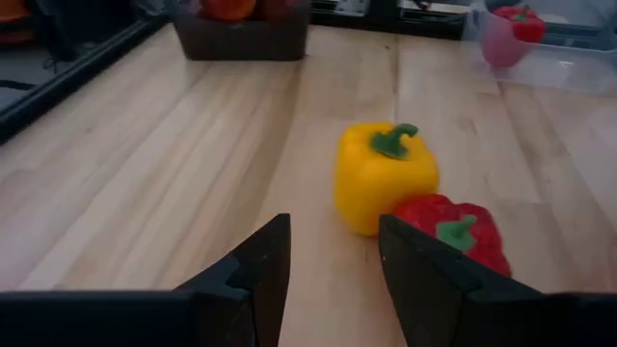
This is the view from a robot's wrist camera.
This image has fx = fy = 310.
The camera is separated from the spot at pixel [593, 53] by 0.383 m.
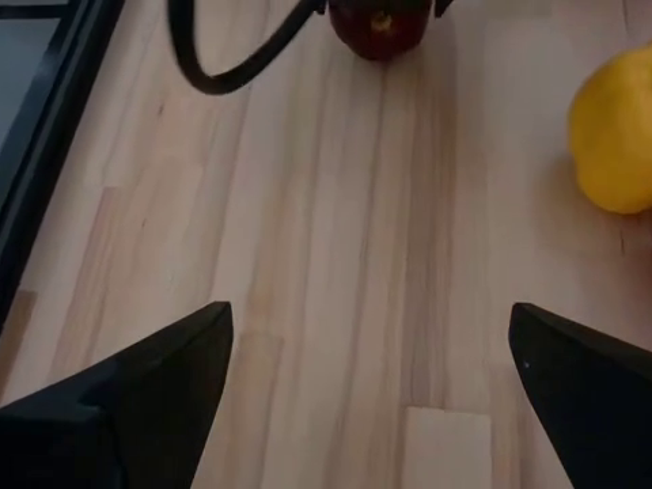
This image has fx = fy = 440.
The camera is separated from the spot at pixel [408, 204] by 0.266 m.
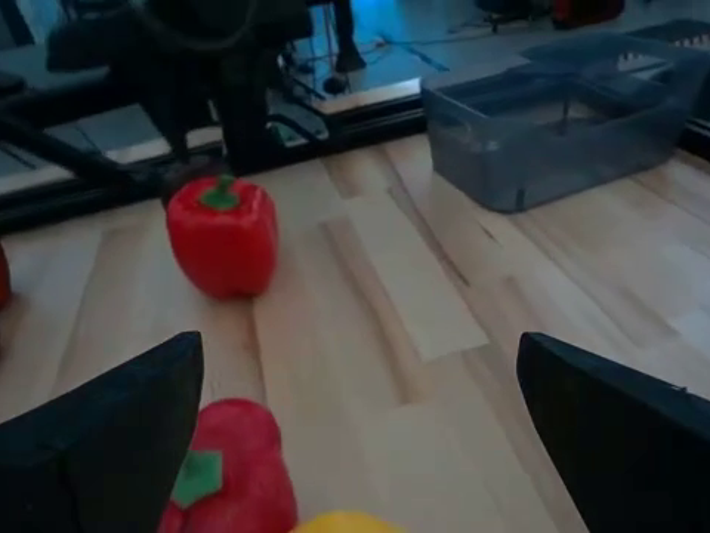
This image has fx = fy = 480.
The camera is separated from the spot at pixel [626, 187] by 0.396 m.
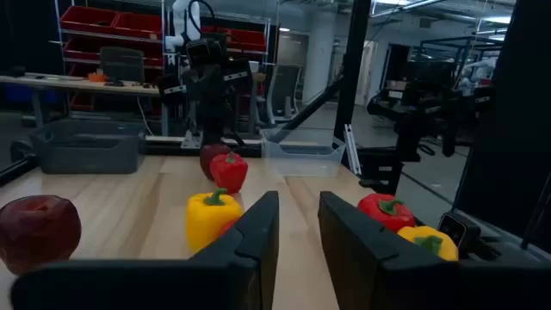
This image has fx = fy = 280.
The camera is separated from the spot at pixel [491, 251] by 0.372 m.
